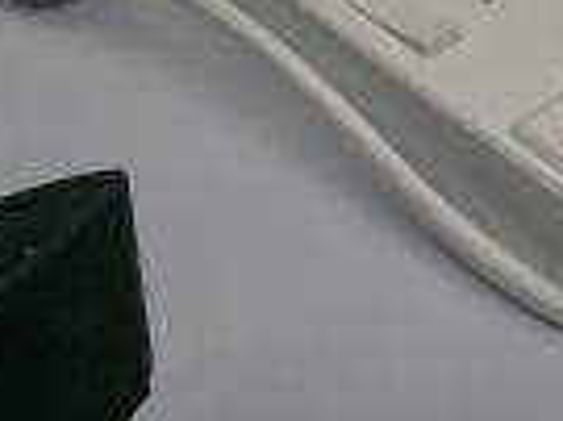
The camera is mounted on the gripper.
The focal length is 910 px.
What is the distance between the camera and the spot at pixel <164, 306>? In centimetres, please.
That's 19.8 centimetres.
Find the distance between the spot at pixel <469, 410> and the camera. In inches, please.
I'd estimate 7.0 inches.
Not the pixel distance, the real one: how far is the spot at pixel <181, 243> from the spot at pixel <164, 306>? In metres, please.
Close to 0.017 metres.
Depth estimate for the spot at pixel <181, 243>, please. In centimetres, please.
I'd estimate 20.8 centimetres.
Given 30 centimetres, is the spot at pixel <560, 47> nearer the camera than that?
yep
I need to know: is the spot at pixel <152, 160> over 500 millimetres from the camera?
nope
